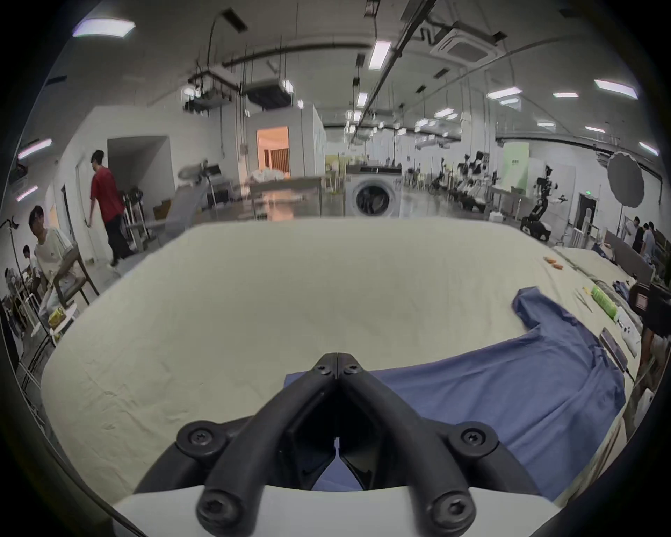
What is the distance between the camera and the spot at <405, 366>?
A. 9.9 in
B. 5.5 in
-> A. 9.9 in
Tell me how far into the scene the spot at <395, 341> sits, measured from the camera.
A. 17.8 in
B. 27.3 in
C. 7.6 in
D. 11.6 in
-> D. 11.6 in
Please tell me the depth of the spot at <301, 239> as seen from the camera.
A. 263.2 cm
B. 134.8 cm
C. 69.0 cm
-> C. 69.0 cm
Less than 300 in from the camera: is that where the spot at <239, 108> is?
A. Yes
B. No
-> A. Yes
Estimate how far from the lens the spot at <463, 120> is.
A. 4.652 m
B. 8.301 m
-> A. 4.652 m
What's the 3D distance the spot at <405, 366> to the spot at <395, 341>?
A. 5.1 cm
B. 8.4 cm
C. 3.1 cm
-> A. 5.1 cm
